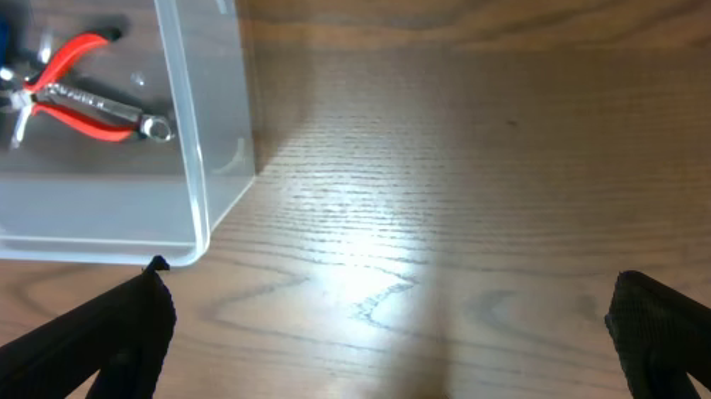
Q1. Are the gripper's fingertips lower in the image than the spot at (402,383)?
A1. no

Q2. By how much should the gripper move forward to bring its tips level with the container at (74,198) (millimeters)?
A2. 233 millimeters

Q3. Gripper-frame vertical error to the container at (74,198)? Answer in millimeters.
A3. down by 117 millimeters

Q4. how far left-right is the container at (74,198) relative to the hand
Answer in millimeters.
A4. left by 246 millimeters

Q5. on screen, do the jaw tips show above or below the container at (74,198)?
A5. below

